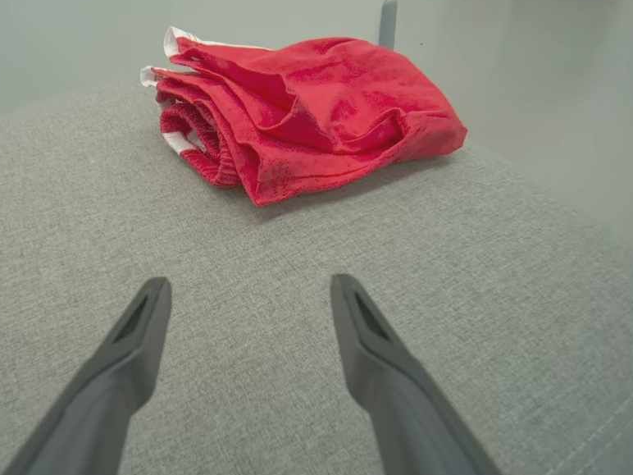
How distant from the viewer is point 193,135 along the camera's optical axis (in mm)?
278

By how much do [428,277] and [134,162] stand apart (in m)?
0.198

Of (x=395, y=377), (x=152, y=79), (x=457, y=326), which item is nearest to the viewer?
(x=395, y=377)

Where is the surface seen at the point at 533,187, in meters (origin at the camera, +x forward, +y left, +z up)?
(0.266, -0.125, 0.029)

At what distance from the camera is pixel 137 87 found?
362 millimetres

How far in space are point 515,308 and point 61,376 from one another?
0.672 feet

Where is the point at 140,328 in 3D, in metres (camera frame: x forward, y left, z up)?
(0.082, 0.038, -0.020)

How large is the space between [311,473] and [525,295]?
0.131 m

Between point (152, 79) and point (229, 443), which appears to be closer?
point (229, 443)

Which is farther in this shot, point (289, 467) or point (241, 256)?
point (241, 256)

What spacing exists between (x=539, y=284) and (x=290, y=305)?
0.393 ft

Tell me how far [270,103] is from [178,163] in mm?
75

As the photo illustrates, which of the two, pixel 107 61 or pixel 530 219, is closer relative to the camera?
pixel 530 219

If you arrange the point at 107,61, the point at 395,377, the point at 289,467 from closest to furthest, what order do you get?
the point at 395,377
the point at 289,467
the point at 107,61

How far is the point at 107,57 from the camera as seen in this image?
2.103 feet

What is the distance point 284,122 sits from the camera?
0.217 meters

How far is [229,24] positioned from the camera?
771 mm

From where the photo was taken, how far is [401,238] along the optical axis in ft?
0.742

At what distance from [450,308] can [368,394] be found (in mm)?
120

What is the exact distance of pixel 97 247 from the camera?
202 millimetres

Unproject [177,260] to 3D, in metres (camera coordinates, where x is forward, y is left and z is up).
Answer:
(0.201, 0.072, -0.012)

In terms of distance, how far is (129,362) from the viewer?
7.4 cm

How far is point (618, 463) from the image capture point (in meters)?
0.171
